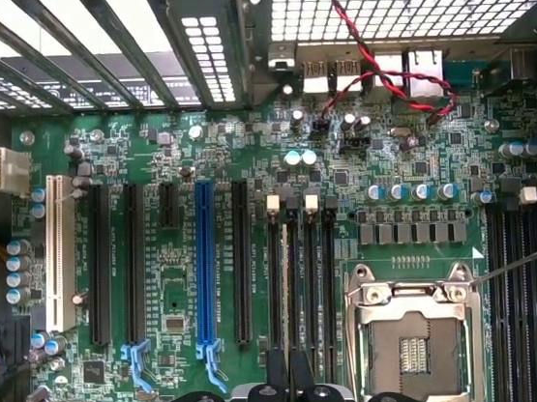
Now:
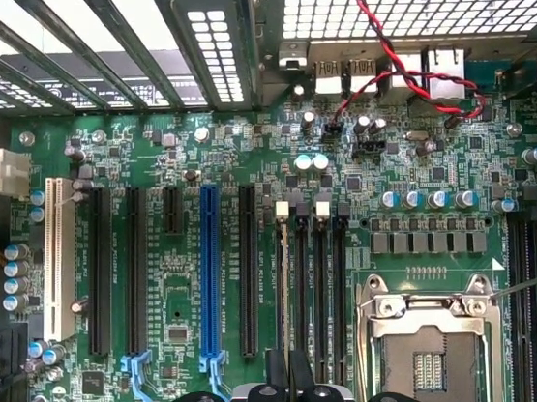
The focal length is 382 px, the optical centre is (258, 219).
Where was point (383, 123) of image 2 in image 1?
[368, 120]
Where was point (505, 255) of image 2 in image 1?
[484, 244]
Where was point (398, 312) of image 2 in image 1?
[384, 299]
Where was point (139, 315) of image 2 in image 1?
[138, 306]
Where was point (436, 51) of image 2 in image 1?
[416, 52]
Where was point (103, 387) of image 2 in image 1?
[103, 376]
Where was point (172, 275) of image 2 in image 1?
[169, 268]
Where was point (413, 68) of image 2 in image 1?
[394, 68]
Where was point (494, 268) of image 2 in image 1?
[474, 256]
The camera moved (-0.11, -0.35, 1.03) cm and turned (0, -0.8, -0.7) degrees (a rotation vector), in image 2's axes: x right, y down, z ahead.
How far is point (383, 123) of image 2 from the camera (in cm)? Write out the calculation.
In image 1: (368, 120)
Lens distortion: small
With the camera's turn undone = (368, 120) rotated by (0, 0.8, 0.7) degrees = (375, 121)
Disparity in x = 375 - 383 = -8 px, too small to triangulate
Depth by eye ≈ 19.9 cm
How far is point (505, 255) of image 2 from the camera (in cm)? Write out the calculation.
In image 1: (484, 244)
Lens distortion: small
With the camera's turn undone = (484, 244) rotated by (0, 0.8, 0.7) degrees = (491, 247)
Disparity in x = 491 - 505 = -14 px
Pixels from centre = 491 - 258 = 233 px
Depth = (focal length * move right - pixels from centre * move ahead) / disparity = (382 * (-0.11) - 233 * 1.03) / (-14) = (-42.02 - 239.99) / (-14) = -282.01 / (-14) = 20.1 cm
